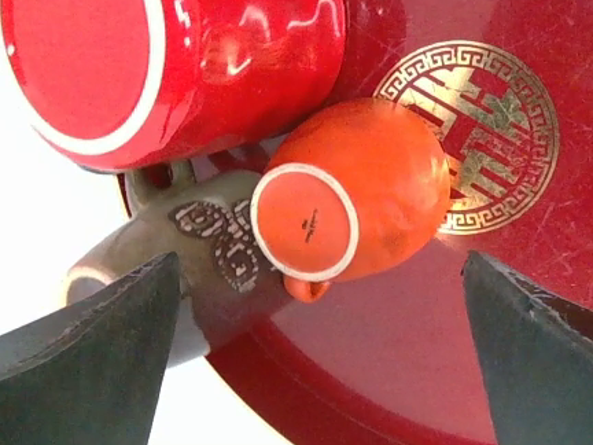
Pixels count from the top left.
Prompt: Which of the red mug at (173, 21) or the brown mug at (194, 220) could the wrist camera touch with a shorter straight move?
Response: The red mug.

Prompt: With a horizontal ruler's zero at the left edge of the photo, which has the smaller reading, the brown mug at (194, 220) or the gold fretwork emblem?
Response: The brown mug.

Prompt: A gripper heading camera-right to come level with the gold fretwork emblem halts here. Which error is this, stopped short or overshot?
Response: Stopped short.

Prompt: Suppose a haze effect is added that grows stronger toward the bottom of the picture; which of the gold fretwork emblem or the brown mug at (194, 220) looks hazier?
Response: The brown mug.

